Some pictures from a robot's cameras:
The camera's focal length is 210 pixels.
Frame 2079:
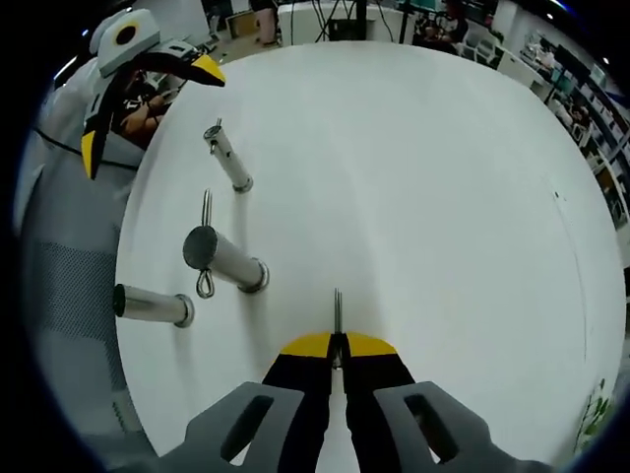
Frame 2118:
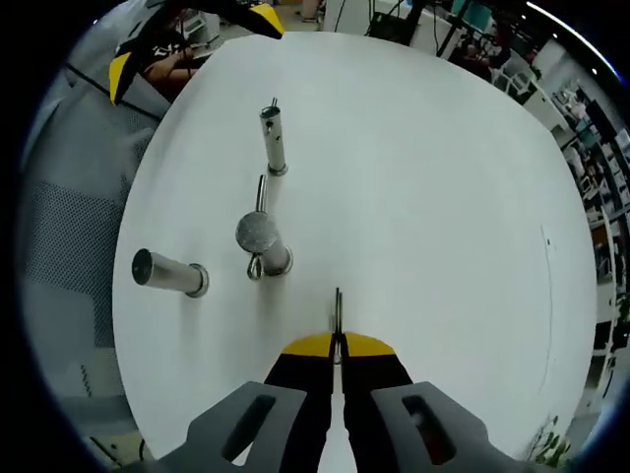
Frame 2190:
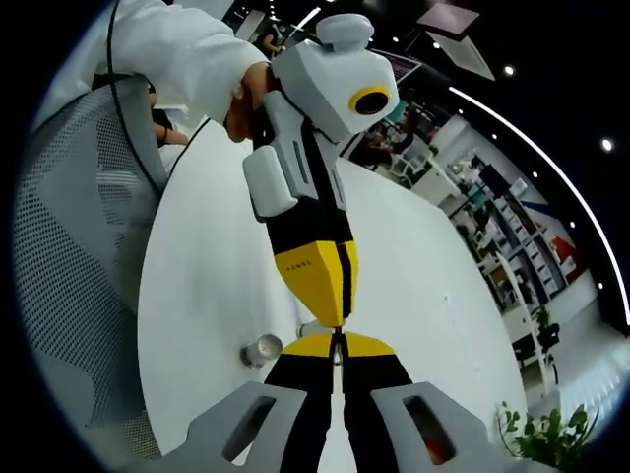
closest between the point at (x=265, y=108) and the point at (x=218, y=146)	the point at (x=265, y=108)
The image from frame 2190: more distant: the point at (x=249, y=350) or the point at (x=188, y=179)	the point at (x=188, y=179)
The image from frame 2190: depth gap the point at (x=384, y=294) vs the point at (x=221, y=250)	11 cm
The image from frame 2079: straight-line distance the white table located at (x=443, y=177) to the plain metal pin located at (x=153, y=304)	24 cm
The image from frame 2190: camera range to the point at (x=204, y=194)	25 cm
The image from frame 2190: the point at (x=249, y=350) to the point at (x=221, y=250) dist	12 cm
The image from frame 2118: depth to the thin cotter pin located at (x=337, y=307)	14 cm
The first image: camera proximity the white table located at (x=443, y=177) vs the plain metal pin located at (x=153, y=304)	the plain metal pin
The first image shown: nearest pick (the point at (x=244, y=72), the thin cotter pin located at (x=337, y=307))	the thin cotter pin located at (x=337, y=307)
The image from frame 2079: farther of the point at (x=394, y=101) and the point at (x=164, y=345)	the point at (x=394, y=101)
